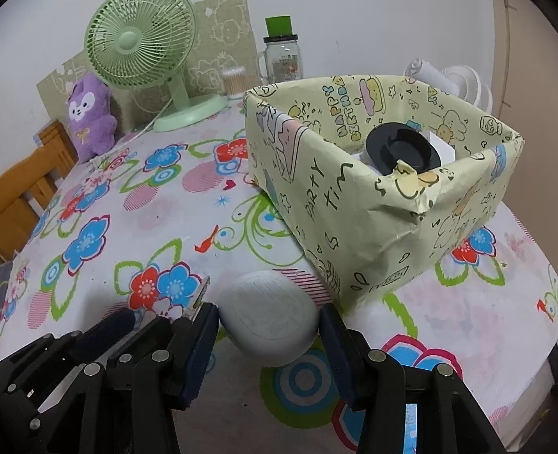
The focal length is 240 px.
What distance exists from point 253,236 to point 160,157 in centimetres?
24.6

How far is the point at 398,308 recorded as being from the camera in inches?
5.40

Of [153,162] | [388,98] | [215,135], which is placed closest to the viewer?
[388,98]

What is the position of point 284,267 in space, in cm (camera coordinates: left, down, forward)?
(-0.4, 2.9, 17.0)

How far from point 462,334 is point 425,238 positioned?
9.4 cm

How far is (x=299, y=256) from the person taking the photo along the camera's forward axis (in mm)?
175

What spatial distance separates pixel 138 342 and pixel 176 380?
62 mm

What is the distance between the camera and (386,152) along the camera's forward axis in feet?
0.547

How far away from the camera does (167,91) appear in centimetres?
49.6

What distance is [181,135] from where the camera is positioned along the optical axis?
38.4 cm

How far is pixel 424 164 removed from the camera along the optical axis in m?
0.155

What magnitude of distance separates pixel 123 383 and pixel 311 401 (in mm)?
97

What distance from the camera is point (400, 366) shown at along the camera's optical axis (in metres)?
0.064

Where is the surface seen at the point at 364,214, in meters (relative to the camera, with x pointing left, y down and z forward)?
(-0.030, -0.005, 0.080)

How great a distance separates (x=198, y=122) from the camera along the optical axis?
1.386ft

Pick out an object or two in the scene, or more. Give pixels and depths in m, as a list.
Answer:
- black round lid (400, 147): 0.169 m
- yellow paper-wrapped box (367, 200): 0.076 m
- white rounded case (268, 323): 0.104 m

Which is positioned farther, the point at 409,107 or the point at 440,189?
the point at 409,107

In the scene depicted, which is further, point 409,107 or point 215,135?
point 215,135
